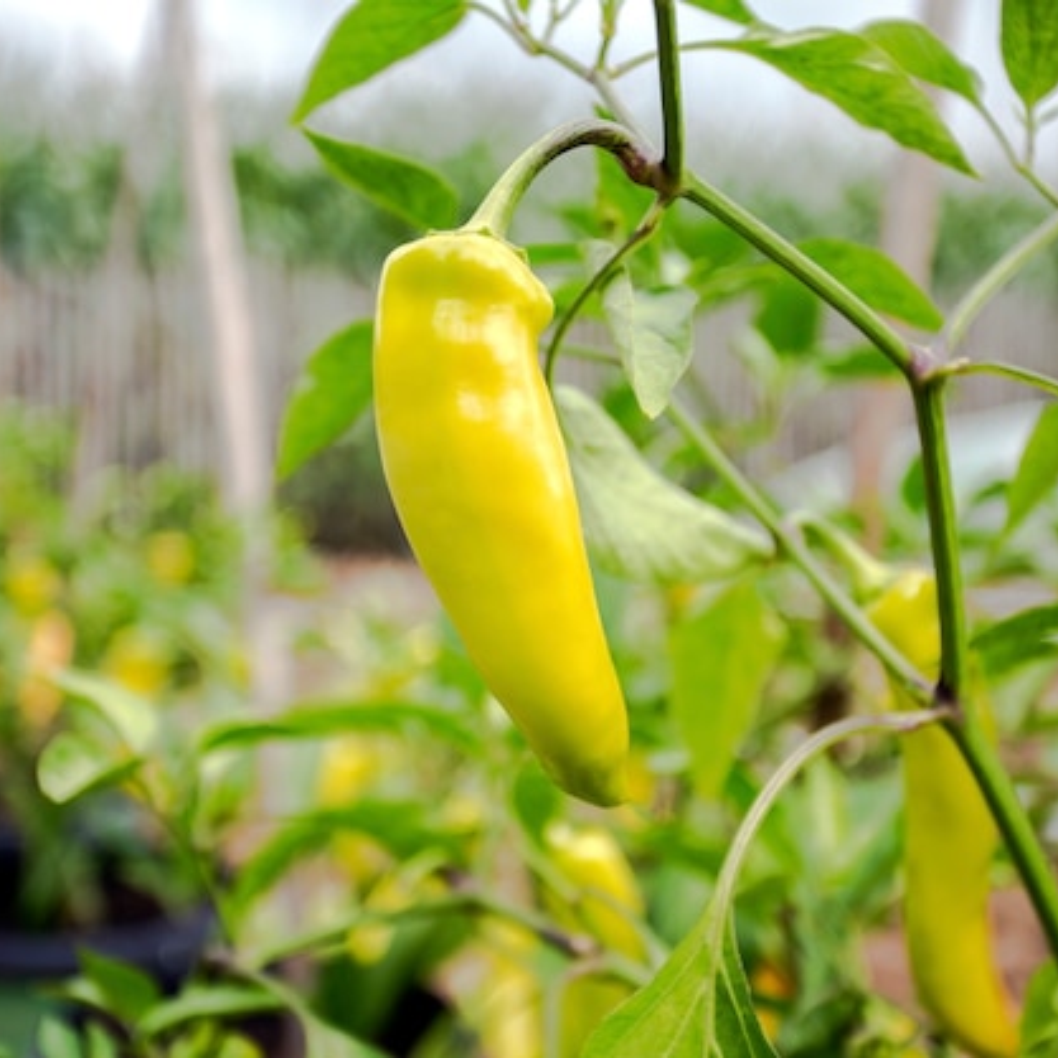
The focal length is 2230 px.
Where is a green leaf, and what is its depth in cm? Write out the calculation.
Location: (341, 724)
Edges: (204, 731), (478, 734)
Apparent span = sqrt((478 - 204)^2 + (734 - 731)^2) = 274 px
Physical span ≈ 7.9 cm
Distance from the camera = focal length * physical span / apparent span = 2230 * 7.9 / 274 = 64.3 cm
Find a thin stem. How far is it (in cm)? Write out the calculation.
Location: (942, 529)
Edges: (927, 379), (957, 698)
Apparent span = sqrt((957 - 927)^2 + (698 - 379)^2) = 320 px
Physical span ≈ 6.9 cm
Distance from the camera = focal length * physical span / apparent span = 2230 * 6.9 / 320 = 48.1 cm
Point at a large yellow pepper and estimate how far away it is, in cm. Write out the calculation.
Location: (496, 496)
Edges: (424, 242), (587, 800)
Apparent span = sqrt((587 - 424)^2 + (800 - 242)^2) = 581 px
Physical span ≈ 11.9 cm
Distance from the camera = focal length * physical span / apparent span = 2230 * 11.9 / 581 = 45.7 cm
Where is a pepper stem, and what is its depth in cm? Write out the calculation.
Location: (546, 156)
Edges: (460, 229), (635, 135)
Apparent span = sqrt((635 - 460)^2 + (229 - 135)^2) = 199 px
Physical span ≈ 4.1 cm
Distance from the camera = focal length * physical span / apparent span = 2230 * 4.1 / 199 = 45.9 cm
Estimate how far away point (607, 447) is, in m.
0.56
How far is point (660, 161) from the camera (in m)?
0.46
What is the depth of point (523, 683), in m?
0.47
